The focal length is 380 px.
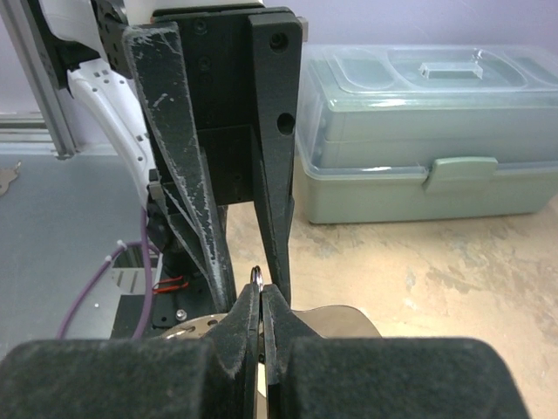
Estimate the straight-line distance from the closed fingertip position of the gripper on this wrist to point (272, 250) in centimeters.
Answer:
1.8

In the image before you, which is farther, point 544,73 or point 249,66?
point 544,73

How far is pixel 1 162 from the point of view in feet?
2.170

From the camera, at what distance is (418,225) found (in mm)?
612

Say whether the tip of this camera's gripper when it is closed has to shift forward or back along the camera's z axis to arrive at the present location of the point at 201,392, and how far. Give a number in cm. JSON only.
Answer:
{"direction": "back", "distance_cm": 11.3}

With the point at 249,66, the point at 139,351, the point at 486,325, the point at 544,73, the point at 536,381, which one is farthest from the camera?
the point at 544,73

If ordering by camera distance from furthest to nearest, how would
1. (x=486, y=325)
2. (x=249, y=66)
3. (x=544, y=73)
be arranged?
(x=544, y=73), (x=486, y=325), (x=249, y=66)

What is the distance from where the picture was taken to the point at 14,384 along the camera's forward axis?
0.102 ft

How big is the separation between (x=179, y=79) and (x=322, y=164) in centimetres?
38.2

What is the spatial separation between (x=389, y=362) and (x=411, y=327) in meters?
0.491

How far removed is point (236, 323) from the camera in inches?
3.83

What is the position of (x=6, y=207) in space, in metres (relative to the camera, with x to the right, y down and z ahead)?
(-0.435, -0.003, 0.585)

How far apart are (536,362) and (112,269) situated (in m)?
0.550

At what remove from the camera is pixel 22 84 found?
762 mm

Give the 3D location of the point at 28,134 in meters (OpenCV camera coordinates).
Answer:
(-0.499, -0.148, 0.733)

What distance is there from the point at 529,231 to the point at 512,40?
31.7 cm

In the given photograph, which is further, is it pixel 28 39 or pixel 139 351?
pixel 28 39

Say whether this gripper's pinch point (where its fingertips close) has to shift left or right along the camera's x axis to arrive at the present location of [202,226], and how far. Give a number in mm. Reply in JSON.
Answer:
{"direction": "left", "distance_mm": 25}

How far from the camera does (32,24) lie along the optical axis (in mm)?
432

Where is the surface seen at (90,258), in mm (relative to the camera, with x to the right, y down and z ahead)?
(-266, 70, 522)

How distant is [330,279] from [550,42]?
0.553 metres

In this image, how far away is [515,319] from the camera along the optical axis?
0.498 metres

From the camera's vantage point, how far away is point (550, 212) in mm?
654

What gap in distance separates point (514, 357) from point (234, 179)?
1.469ft

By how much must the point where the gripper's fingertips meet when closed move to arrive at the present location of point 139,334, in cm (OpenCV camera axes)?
(-15.8, 11.9, 28.9)

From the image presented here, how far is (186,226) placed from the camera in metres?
0.191

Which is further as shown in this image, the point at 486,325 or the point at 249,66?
the point at 486,325
